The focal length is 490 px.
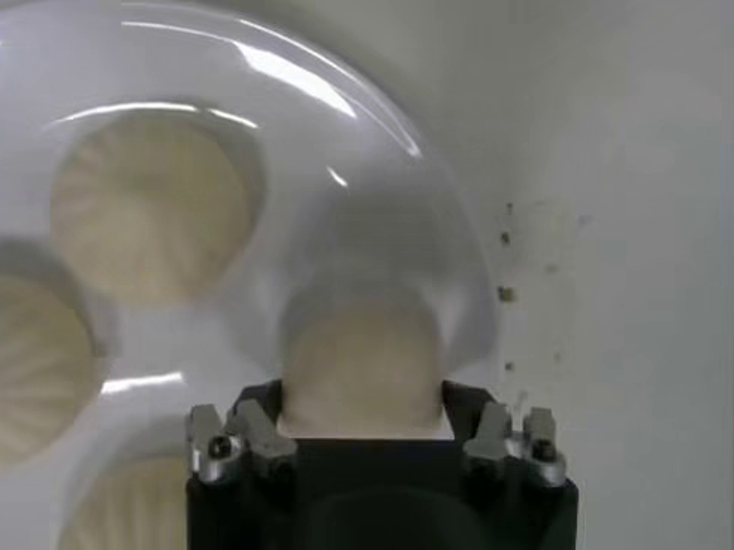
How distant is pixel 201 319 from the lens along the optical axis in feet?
0.74

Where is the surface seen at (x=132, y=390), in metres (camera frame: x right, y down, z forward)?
(-0.108, 0.053, 0.219)

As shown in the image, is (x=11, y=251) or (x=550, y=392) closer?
(x=11, y=251)

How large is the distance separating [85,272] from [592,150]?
0.866 ft

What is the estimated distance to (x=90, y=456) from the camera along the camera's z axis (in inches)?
8.46

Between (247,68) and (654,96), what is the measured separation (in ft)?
0.74

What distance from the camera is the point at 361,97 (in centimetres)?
21.9

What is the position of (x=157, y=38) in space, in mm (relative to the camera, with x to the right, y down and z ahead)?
(-86, -97, 196)

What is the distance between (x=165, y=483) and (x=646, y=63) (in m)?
0.34

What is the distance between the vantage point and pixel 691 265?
28.9cm

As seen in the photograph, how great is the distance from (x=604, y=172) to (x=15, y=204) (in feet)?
0.96

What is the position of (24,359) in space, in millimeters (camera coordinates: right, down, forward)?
(-140, 34, 191)

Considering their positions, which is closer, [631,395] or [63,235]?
[63,235]

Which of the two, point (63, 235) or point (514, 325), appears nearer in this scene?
point (63, 235)

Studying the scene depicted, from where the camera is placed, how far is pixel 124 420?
218mm

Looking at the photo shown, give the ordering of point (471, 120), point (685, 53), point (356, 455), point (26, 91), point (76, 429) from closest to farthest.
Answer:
point (356, 455) < point (26, 91) < point (76, 429) < point (471, 120) < point (685, 53)

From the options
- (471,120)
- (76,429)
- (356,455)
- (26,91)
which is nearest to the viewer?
(356,455)

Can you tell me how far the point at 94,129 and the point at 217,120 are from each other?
5.2cm

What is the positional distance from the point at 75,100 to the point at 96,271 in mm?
72

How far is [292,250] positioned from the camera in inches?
9.14

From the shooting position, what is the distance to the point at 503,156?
26.3 cm

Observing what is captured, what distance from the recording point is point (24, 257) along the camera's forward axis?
206 mm

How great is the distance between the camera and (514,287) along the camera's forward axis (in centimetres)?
26.5
